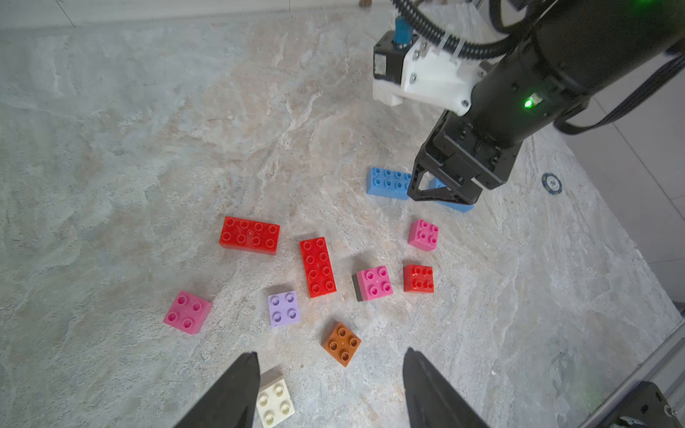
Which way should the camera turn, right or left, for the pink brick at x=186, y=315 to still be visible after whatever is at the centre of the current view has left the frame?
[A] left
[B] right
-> [A] left
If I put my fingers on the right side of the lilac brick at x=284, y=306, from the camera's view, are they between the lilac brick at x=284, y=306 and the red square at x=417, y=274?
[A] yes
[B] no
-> [A] yes
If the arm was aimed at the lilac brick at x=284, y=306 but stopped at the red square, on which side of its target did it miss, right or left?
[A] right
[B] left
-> [A] right
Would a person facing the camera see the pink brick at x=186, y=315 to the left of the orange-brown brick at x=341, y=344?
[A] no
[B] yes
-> [A] no
